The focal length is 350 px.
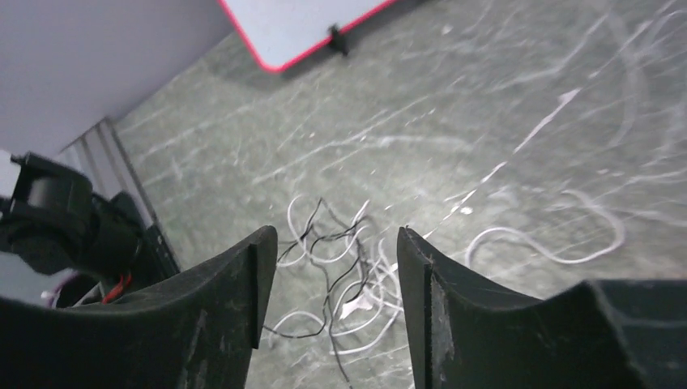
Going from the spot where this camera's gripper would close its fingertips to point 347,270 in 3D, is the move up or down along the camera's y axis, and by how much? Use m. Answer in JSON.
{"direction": "down", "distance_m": 0.054}

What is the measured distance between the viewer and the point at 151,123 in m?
0.55

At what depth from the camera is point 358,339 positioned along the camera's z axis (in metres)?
0.30

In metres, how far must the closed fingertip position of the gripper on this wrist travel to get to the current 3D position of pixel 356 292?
0.18

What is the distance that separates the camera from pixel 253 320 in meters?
0.11

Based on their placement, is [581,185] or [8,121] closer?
[581,185]

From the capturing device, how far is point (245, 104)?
497 millimetres

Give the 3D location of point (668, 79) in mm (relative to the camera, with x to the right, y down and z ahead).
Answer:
(302, -107, 329)

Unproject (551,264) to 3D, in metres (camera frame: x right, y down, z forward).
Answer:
(0.163, 0.058, 0.282)

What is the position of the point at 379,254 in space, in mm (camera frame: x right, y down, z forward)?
(28, 57, 330)

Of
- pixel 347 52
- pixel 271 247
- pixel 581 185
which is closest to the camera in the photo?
pixel 271 247

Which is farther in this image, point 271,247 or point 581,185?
point 581,185

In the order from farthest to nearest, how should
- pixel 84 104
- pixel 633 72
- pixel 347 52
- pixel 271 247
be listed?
pixel 84 104 > pixel 347 52 > pixel 633 72 > pixel 271 247

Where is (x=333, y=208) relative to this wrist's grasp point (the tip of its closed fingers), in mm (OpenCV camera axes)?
(-12, -2, 221)

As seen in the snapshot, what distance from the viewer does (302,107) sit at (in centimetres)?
45.9

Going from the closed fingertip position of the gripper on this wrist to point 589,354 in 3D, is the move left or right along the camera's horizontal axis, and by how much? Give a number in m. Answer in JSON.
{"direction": "right", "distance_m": 0.030}

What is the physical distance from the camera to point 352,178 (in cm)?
38.2

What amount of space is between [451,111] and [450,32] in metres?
0.13

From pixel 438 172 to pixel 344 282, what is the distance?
14.3 centimetres

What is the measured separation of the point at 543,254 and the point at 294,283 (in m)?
0.22

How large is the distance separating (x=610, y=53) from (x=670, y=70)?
0.177 ft

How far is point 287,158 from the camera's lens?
1.392 ft

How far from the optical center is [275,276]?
1.152ft

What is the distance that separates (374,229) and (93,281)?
343 millimetres

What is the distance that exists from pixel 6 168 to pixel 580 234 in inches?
18.78

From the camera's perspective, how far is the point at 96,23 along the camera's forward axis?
50.2 cm

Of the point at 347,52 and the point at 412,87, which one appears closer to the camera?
the point at 412,87
